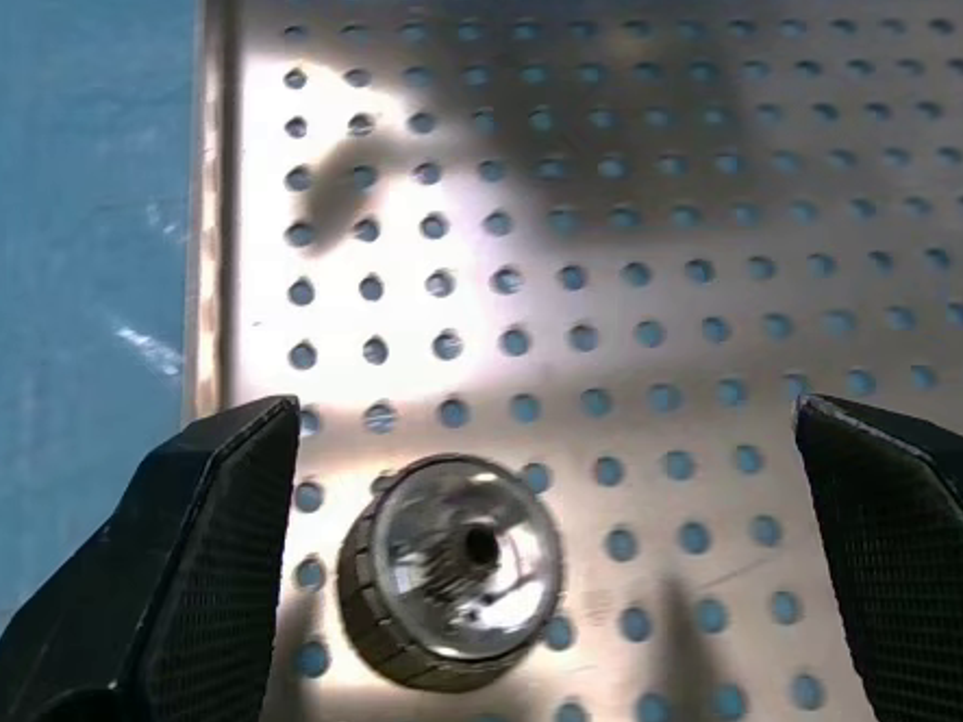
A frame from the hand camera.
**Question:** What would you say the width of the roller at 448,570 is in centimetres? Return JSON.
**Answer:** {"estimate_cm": 3.3}

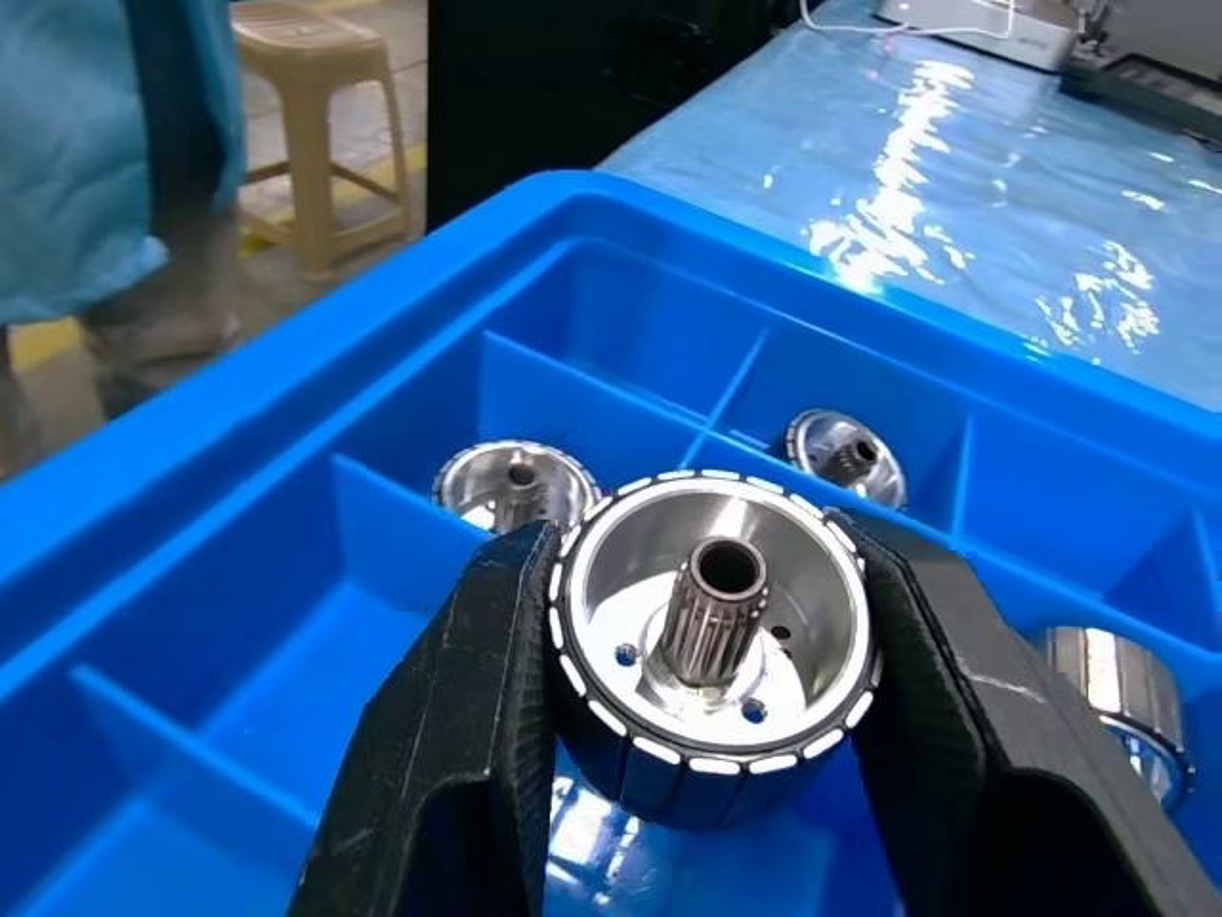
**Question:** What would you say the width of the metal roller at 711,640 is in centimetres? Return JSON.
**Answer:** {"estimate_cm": 3.3}

